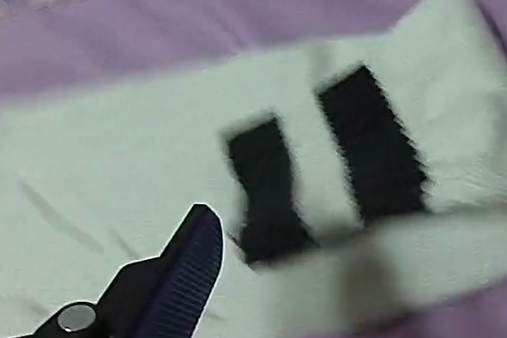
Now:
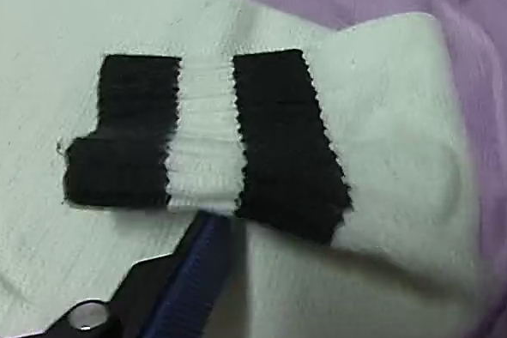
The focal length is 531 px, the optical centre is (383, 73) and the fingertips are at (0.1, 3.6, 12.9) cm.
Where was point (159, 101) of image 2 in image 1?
[277, 156]
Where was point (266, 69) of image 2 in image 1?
[346, 93]
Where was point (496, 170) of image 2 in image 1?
out of view
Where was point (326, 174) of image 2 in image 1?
[408, 159]
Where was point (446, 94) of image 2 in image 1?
[487, 48]
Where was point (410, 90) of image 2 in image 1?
[457, 58]
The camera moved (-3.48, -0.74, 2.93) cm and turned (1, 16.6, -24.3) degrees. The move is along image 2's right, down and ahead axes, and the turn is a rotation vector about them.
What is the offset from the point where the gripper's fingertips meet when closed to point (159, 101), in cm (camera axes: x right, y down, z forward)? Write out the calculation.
Same point in image 1: (277, 156)
Lens distortion: too large to triangulate
Depth: about 13.5 cm
Right of the camera: about -6.1 cm
Down from the camera: about 0.8 cm
Offset = (right, down, depth) - fingertips = (-6.1, 0.8, 13.5) - (0.1, 3.6, 12.9) = (-6.2, -2.8, 0.6) cm
Would closing now pinch that exact spot? no
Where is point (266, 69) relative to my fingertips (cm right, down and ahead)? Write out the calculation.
Same point in image 1: (346, 93)
Lens distortion: small
Corrected for the turn = (346, 93) rotated by (-1, -16.6, 24.3) degrees = (181, 52)
Disparity in x = 181 - 266 = -85 px
Pixels from centre = 181 - 383 = -202 px
Depth = (focal length * move right - pixels from centre * move ahead) / disparity = (531 * (-3.48) - (-202) * 2.93) / (-85) = (-1847.88 - (-591.86)) / (-85) = -1256.02 / (-85) = 14.8 cm
Right of the camera = (x - centre x) * depth / focal length = (266 - 383) * 14.8 / 531 = -3.3 cm
Down from the camera = (y - centre y) * depth / focal length = (69 - 73) * 14.8 / 531 = -0.1 cm
Offset = (right, down, depth) - fingertips = (-3.3, -0.1, 14.8) - (0.1, 3.6, 12.9) = (-3.4, -3.7, 1.9) cm
Would closing now pinch that exact spot? no
